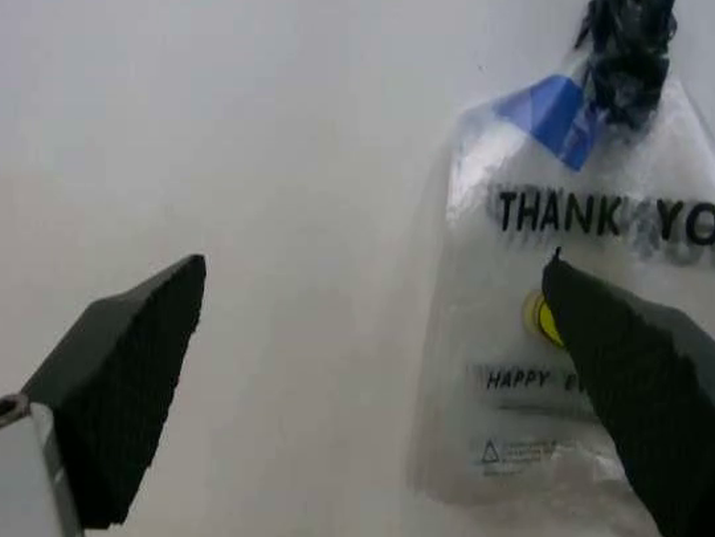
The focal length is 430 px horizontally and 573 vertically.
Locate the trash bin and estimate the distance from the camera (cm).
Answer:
I can't tell, because I don't see any trash bin.
